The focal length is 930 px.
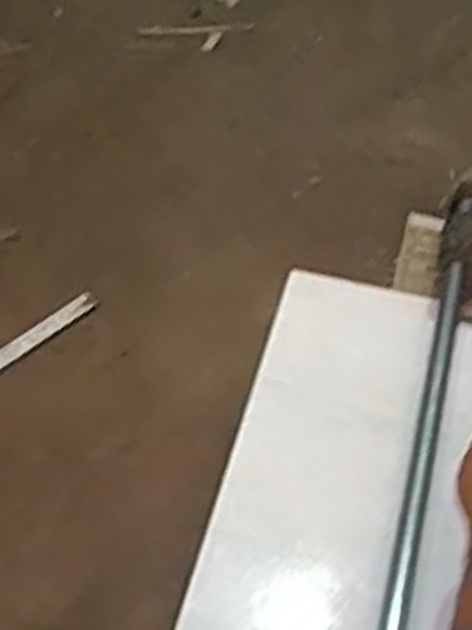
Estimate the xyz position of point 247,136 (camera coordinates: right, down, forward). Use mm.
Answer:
(15, -211, 1121)

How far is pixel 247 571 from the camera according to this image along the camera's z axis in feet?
2.349

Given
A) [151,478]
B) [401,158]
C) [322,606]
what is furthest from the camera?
[401,158]

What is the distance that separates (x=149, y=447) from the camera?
833mm

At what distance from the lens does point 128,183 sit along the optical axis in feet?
3.498

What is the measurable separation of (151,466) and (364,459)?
189 millimetres

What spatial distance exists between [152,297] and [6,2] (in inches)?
21.89

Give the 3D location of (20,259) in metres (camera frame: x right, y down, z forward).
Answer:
(-0.219, -0.055, 0.960)

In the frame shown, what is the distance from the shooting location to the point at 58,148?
110.0 cm

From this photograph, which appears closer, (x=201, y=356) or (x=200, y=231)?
(x=201, y=356)

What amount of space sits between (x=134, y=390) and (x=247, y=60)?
1.778ft

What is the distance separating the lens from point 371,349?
0.844 metres

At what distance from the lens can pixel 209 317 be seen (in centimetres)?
91.9

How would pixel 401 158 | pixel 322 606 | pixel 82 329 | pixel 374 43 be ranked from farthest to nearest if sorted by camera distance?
1. pixel 374 43
2. pixel 401 158
3. pixel 82 329
4. pixel 322 606

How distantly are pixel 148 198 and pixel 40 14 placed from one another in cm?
37.1

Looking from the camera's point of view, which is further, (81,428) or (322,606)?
(81,428)

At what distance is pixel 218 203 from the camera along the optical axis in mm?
1043

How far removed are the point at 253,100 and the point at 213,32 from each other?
14.9 centimetres

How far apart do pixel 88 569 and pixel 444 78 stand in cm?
78.2

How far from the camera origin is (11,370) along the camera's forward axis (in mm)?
872

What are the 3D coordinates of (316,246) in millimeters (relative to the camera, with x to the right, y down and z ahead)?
(86, -72, 996)

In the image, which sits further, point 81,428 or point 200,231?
point 200,231

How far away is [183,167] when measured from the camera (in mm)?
1091
